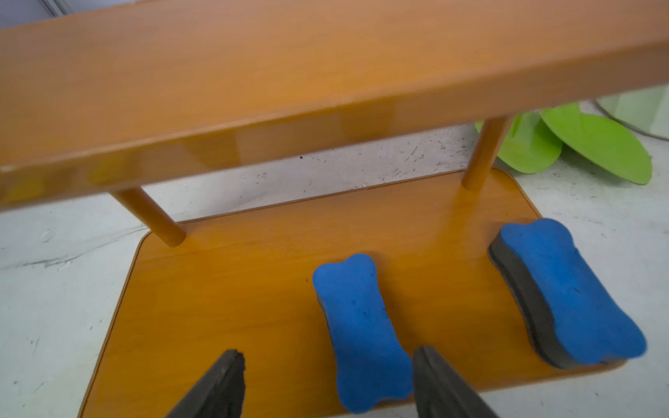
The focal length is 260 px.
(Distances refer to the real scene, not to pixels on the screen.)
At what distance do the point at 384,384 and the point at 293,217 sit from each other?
12.3cm

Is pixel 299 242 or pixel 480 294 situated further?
pixel 299 242

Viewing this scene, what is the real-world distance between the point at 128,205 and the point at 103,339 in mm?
90

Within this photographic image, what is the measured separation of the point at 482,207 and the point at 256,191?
0.185m

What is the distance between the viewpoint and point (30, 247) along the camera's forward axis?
228mm

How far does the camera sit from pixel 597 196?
20.1cm

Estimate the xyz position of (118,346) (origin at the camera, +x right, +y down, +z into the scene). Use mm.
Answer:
(-138, 81, 161)

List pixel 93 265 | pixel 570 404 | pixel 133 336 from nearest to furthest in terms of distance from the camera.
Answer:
pixel 570 404
pixel 133 336
pixel 93 265

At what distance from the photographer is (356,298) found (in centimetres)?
14.3

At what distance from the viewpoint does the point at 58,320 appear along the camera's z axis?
184mm

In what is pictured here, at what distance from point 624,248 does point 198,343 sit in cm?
27.8

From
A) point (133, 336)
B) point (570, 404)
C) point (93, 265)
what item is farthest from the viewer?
point (93, 265)

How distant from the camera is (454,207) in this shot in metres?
0.196

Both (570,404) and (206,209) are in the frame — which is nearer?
(570,404)

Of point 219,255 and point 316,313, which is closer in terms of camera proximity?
point 316,313

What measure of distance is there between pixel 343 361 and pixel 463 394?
6.7cm

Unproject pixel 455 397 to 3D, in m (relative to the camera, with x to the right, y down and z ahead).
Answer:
(0.032, 0.046, 0.069)

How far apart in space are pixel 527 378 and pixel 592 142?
183mm

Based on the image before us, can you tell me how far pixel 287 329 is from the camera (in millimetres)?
157

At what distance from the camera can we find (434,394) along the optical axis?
0.079 m

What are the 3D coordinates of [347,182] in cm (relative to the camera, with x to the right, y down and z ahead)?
(1.1, -2.2, 23.5)

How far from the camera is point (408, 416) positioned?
0.136 metres

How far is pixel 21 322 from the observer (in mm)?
186
